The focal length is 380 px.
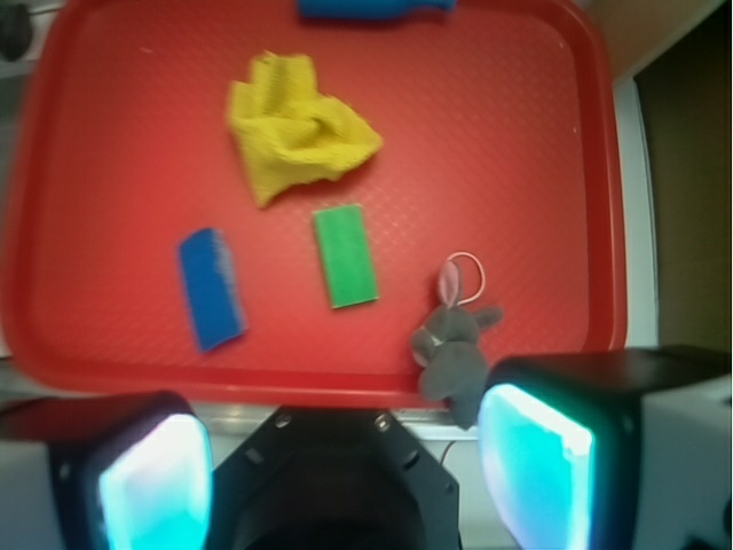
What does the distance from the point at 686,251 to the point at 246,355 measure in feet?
0.994

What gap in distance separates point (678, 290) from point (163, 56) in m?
0.399

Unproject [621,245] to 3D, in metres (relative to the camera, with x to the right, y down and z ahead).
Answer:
(0.182, -0.023, 0.242)

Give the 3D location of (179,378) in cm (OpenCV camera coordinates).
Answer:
(-10.6, 6.2, 23.4)

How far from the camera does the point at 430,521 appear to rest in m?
0.216

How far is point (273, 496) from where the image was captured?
190mm

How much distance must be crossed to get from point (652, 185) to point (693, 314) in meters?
0.099

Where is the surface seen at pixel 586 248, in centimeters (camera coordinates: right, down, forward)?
(16.6, -2.2, 25.5)

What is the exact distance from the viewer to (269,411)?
237 millimetres

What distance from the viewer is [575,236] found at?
10.08 inches

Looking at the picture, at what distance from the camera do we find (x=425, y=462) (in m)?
0.223

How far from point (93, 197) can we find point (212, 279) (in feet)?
0.355

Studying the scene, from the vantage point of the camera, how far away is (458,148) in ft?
0.849

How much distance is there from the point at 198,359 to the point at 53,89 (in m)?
0.222

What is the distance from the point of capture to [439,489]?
220 mm

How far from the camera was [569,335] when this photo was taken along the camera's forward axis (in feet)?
0.817

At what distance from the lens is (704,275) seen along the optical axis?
224 mm

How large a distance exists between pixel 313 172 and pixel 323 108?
0.038 meters
